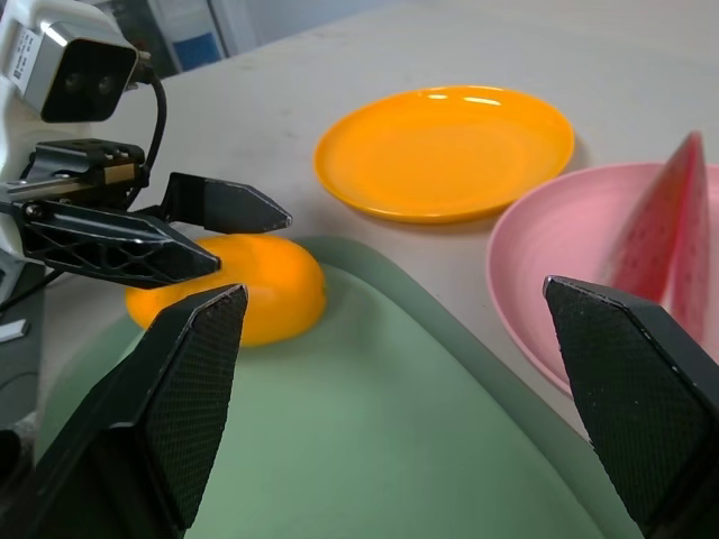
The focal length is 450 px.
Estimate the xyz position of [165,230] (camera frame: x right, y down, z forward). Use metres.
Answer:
(-0.069, -0.014, 0.161)

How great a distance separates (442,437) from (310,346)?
0.085 meters

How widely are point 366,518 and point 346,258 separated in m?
0.157

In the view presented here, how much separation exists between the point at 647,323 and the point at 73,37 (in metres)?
0.204

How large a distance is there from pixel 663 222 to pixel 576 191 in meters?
0.083

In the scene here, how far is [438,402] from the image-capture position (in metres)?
0.205

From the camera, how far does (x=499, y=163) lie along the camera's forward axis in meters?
0.339

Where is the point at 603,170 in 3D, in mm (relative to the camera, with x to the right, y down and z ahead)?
(159, -63, 279)

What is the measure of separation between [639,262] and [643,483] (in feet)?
0.525

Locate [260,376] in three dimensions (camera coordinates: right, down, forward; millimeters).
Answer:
(-49, 57, 232)

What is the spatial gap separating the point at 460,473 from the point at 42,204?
0.637ft

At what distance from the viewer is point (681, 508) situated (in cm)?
6.2

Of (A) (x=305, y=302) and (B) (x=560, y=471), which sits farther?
(A) (x=305, y=302)

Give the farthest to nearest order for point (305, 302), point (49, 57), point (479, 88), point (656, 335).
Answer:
point (479, 88) → point (305, 302) → point (49, 57) → point (656, 335)

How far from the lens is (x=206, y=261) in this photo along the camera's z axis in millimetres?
163

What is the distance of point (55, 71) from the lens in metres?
0.165

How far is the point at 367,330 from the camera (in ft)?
0.794

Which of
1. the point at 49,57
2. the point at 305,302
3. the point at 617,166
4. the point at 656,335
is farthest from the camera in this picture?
the point at 617,166

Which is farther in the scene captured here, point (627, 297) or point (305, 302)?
point (305, 302)

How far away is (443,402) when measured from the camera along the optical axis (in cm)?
20.5

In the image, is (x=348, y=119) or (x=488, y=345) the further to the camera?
(x=348, y=119)

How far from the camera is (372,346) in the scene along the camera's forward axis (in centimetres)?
23.4

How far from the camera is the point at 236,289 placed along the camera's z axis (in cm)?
9.8
